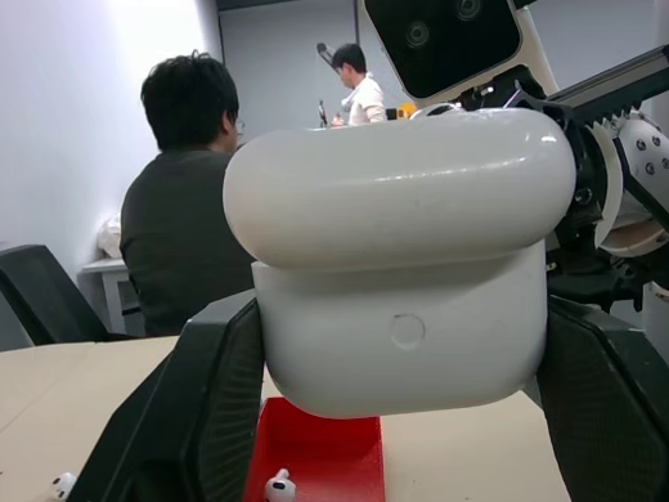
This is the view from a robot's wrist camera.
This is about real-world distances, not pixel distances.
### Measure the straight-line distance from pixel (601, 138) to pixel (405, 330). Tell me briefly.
Just about 123 mm.

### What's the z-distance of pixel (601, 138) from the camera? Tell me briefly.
Pixel (601, 138) sits about 167 mm away.

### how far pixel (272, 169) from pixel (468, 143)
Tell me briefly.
Estimated: 30 mm.

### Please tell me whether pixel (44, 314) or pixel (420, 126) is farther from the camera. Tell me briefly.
It's pixel (44, 314).

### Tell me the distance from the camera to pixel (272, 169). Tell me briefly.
Around 78 mm.

